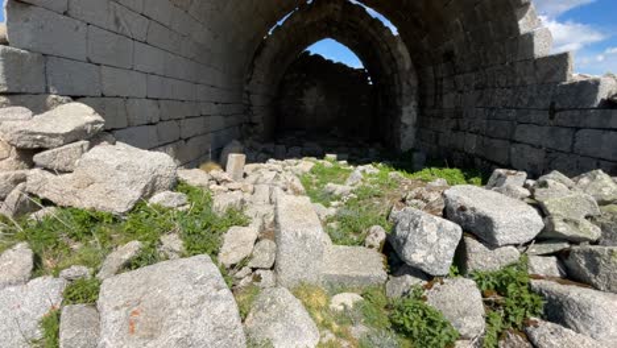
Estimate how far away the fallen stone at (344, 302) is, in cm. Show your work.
Edge pixels: (329, 304), (363, 299)
Actual size ≈ 28.1 cm
Apparent size = sqrt((363 - 329)^2 + (304 - 299)^2) = 34 px
Focal length ≈ 350 px
Depth = focal length * actual size / apparent size = 350 * 28.1 / 34 = 289.3 cm
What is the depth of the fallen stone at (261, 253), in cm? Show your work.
Edge pixels: (262, 239), (262, 269)
Actual size ≈ 25.6 cm
Apparent size = 269 - 239 = 30 px
Depth = focal length * actual size / apparent size = 350 * 25.6 / 30 = 298.7 cm
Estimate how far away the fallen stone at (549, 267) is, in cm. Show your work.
Edge pixels: (528, 269), (564, 270)
Actual size ≈ 30.3 cm
Apparent size = sqrt((564 - 528)^2 + (270 - 269)^2) = 36 px
Depth = focal length * actual size / apparent size = 350 * 30.3 / 36 = 294.6 cm
